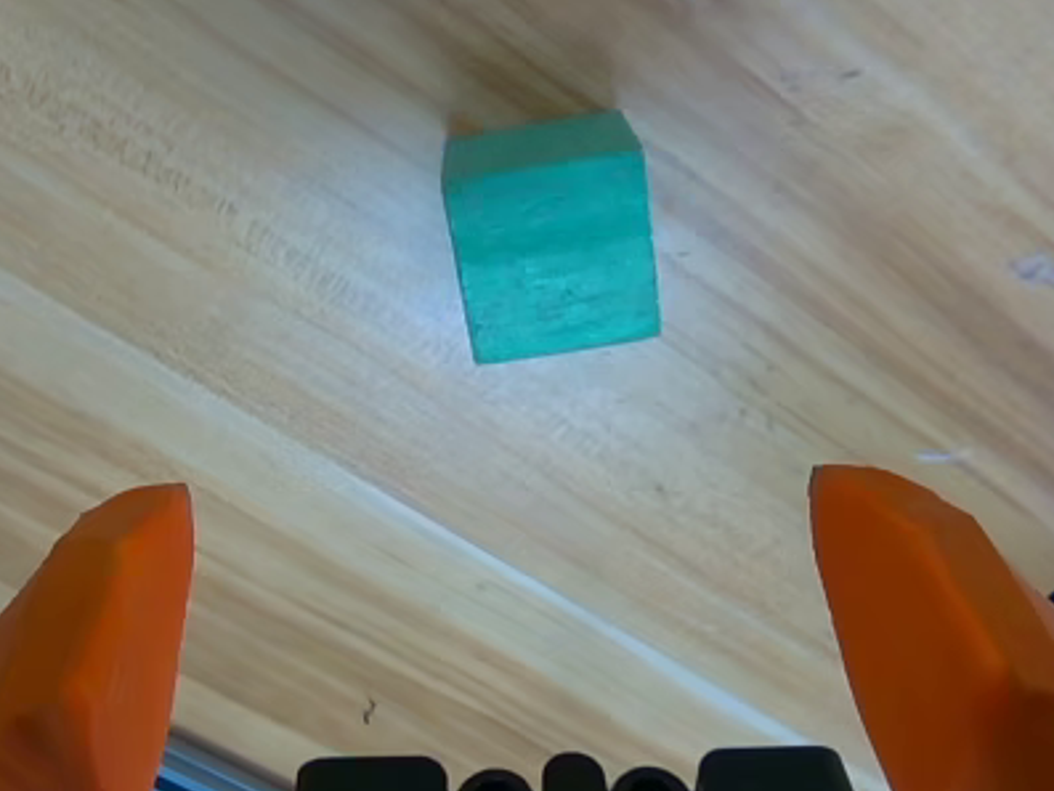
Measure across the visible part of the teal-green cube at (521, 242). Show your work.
True size ≈ 3.9 cm
Edges: (454, 254), (647, 221)
Size in pixels = sqrt((647 - 454)^2 + (254 - 221)^2) = 196 px
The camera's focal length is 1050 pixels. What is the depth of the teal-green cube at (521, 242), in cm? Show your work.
Distance from the camera = focal length * true size / size in pixels = 1050 * 3.9 / 196 = 20.9 cm
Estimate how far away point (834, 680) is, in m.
0.316
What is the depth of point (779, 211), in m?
0.246
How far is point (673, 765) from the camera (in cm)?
33.4
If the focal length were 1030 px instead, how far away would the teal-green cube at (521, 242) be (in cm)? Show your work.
Distance from the camera = focal length * true size / size in pixels = 1030 * 3.9 / 196 = 20.5 cm
